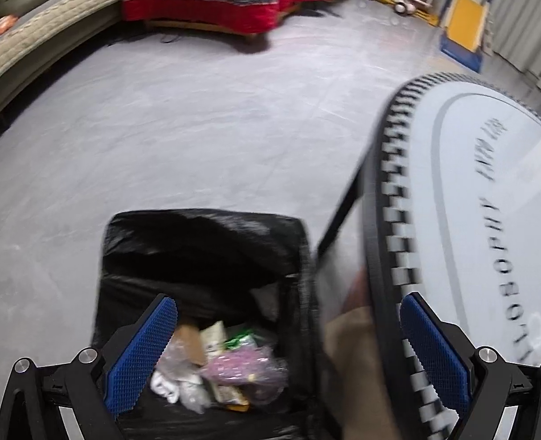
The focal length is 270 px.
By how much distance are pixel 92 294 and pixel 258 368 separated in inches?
17.15

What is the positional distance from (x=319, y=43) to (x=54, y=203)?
1.369 metres

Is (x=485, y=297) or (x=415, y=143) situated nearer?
(x=485, y=297)

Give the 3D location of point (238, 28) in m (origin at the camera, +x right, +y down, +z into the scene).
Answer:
(-0.160, -0.854, 1.011)

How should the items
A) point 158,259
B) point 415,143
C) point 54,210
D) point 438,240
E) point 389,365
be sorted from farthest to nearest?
1. point 54,210
2. point 158,259
3. point 415,143
4. point 438,240
5. point 389,365

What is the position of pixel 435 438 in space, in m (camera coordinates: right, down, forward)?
(0.105, 0.144, 0.113)

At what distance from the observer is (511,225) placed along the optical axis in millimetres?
205

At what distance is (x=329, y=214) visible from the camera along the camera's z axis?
69.2cm

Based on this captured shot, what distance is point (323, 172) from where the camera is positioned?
0.761 meters

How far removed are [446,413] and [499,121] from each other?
429 millimetres

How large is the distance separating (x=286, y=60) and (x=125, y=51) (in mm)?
842

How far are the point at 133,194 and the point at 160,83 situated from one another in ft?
1.751

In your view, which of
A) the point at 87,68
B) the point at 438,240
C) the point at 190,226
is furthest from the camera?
the point at 87,68

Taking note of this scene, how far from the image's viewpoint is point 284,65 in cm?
104.0

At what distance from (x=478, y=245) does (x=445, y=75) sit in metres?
0.329

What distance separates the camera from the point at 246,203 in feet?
2.271

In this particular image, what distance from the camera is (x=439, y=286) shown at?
0.168 metres

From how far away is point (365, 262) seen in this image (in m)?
0.193

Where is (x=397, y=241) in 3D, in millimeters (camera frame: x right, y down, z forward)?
(92, 15, 184)

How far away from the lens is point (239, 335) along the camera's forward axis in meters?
0.475

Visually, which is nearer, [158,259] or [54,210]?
[158,259]

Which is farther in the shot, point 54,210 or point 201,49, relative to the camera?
point 201,49

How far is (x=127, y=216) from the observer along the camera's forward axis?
0.399 m
